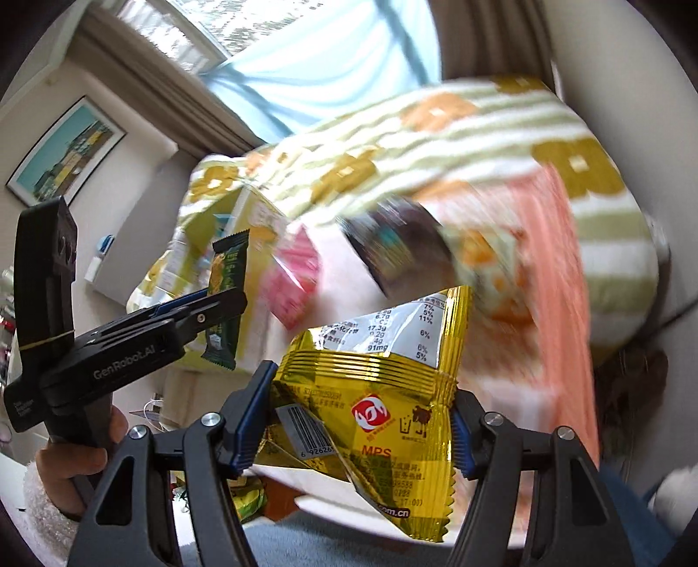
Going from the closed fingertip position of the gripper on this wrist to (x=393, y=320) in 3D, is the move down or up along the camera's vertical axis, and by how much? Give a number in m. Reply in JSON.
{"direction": "up", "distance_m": 0.028}

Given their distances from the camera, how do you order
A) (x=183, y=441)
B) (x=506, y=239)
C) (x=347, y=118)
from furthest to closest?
(x=347, y=118) → (x=506, y=239) → (x=183, y=441)

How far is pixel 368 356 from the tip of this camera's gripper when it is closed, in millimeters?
45

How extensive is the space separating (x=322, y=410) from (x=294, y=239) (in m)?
0.28

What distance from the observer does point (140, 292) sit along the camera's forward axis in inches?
38.75

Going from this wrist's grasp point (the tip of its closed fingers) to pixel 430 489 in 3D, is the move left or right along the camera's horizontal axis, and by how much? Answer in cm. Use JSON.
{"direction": "right", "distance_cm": 2.5}

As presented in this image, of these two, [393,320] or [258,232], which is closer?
[393,320]

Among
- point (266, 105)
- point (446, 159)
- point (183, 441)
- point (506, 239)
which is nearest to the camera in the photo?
point (183, 441)

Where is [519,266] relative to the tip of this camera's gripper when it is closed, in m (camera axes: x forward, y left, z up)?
(0.074, -0.151, 0.064)

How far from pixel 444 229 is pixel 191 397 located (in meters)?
0.51

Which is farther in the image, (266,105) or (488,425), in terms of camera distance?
(266,105)

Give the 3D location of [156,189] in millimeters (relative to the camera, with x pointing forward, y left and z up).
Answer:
(1160, 1108, 624)

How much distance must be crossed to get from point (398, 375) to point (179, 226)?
141.4 cm

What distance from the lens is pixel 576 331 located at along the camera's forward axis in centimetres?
15.3

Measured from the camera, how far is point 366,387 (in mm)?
83

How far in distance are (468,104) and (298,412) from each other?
1.00 meters

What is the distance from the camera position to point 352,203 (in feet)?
2.30

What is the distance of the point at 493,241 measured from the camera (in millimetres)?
218

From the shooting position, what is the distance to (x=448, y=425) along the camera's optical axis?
0.08 meters

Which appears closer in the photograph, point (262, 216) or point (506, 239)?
point (506, 239)

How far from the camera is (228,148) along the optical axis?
1.31 meters

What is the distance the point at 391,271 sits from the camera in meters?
0.26

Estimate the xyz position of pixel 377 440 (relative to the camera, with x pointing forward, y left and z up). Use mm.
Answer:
(77, -9, -46)

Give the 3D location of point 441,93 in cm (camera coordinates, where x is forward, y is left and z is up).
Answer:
(74.5, -34.9, 76.4)

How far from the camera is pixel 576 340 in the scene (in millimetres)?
150

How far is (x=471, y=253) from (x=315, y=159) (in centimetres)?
92.4

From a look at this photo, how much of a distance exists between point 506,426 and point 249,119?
1.77 meters
